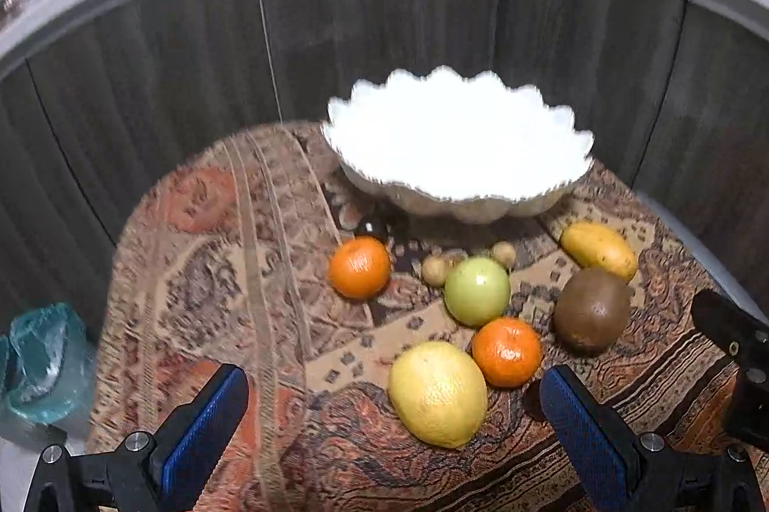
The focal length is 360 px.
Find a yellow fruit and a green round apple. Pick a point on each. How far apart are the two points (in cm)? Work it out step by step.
Yellow fruit: at (438, 393), depth ≈ 17.2 cm
Green round apple: at (477, 289), depth ≈ 23.4 cm
Difference in the image plane ≈ 6.0 cm
Depth difference = 23.4 - 17.2 = 6.2 cm
Straight-line distance = √(difference in the image plane² + depth difference²) = √(6.0² + 6.2²) = 8.6 cm
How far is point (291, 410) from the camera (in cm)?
20.9
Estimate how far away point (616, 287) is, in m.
0.215
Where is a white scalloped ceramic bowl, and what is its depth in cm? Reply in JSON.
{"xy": [441, 143], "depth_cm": 40.8}
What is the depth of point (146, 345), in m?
0.234
